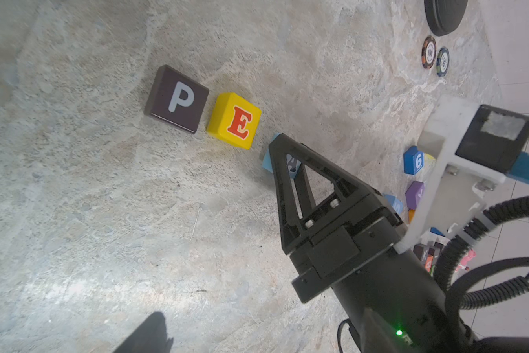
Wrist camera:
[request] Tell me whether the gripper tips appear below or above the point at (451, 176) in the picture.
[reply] The gripper tips appear below the point at (451, 176) in the picture.
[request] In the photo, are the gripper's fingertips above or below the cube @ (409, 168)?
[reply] In the photo, the gripper's fingertips are below the cube @ (409, 168).
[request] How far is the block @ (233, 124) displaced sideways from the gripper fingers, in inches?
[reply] Roughly 0.9 in left.
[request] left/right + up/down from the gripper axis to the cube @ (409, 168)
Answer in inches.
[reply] Shift 8.1 in right and 3.3 in down.
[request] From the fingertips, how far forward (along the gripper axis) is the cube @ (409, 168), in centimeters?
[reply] 27.8 cm ahead.
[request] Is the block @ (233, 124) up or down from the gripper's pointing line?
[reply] The gripper should go up.
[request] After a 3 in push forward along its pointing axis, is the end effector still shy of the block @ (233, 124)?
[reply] yes
